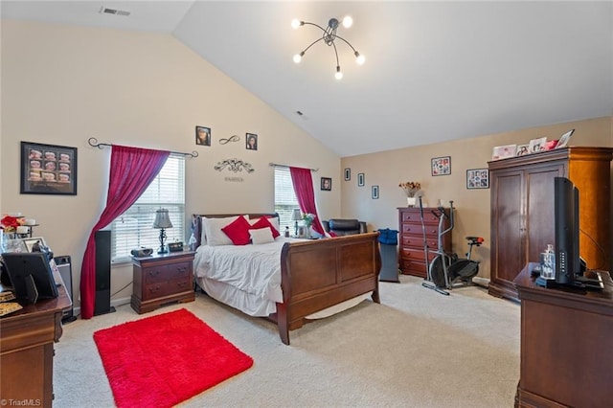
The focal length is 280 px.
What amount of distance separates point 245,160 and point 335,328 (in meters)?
3.24

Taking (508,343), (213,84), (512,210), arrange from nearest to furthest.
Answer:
1. (508,343)
2. (512,210)
3. (213,84)

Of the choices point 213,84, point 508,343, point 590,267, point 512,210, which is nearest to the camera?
point 508,343

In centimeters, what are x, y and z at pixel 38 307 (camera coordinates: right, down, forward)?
(-115, 44, 120)

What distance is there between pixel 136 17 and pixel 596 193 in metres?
5.91

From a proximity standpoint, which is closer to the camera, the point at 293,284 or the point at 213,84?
the point at 293,284

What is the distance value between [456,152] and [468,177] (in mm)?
503

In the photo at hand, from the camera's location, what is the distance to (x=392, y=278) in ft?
16.0

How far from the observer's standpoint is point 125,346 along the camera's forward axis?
2648 mm

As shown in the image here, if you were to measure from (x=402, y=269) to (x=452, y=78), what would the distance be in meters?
3.42

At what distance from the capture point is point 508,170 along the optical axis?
3957mm

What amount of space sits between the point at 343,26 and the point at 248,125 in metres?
2.38

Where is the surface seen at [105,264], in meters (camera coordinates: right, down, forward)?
(-2.49, 0.75, 3.49)

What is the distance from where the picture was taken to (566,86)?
11.3ft

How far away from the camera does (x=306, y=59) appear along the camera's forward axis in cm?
405

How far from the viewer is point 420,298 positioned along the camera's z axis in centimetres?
400

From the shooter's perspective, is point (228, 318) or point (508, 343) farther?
point (228, 318)

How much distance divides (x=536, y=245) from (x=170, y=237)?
16.7 feet

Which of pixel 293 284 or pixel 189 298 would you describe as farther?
pixel 189 298

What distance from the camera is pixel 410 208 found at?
5293 mm

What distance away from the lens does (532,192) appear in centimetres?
367

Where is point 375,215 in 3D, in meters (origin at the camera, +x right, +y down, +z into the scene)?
(1.54, 0.26, 6.23)

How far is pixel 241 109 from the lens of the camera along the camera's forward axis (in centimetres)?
500
